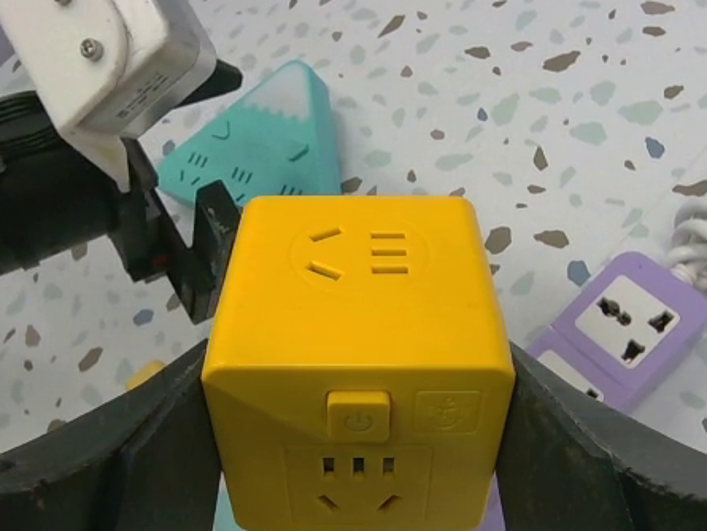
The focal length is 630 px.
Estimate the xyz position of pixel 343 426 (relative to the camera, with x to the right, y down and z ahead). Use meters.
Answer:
(-0.002, 0.031, 0.118)

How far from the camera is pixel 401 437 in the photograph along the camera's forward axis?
12.2 centimetres

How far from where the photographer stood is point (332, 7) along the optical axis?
1.683ft

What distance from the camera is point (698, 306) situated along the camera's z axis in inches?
10.74

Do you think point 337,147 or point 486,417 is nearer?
point 486,417

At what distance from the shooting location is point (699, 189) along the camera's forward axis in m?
0.340

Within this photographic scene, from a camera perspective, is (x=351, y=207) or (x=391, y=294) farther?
(x=351, y=207)

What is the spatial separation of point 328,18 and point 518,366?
0.447m

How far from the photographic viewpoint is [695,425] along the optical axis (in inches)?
11.29

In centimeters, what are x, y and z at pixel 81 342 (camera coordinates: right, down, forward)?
(-18.8, 5.3, 43.3)

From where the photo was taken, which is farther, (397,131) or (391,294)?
(397,131)

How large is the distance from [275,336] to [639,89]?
0.348 metres

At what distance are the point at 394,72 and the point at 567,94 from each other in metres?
0.126

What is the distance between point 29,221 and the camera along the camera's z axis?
23.0 centimetres

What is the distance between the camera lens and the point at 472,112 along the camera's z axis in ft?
1.364

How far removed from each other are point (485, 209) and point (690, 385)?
14.9 cm

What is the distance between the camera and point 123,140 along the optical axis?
0.206 metres

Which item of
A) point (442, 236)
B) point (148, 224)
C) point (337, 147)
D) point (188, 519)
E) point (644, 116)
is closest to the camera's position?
point (188, 519)

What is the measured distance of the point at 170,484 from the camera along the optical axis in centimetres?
10.0

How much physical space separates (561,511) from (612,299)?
0.712 feet

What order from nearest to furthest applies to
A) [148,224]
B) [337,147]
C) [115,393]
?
1. [148,224]
2. [115,393]
3. [337,147]

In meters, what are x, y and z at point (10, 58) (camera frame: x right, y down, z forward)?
(-0.374, -0.226, 0.686)
